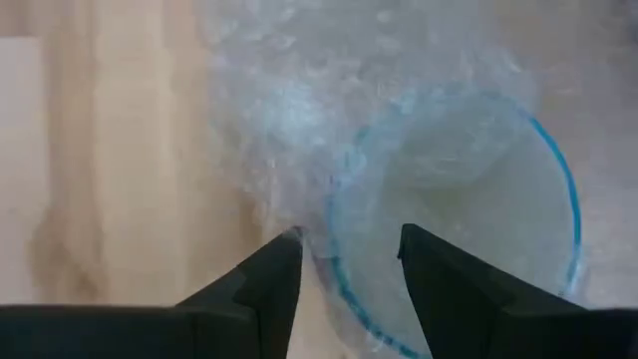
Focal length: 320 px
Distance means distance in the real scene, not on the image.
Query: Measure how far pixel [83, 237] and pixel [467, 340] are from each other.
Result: 18.5 cm.
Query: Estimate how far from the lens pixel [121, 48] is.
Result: 17.9 cm.
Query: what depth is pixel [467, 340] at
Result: 6.8 cm.
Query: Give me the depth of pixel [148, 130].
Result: 17.9 cm.
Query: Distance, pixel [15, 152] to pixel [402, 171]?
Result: 21.3 cm.
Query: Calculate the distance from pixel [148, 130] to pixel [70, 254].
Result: 7.6 cm.
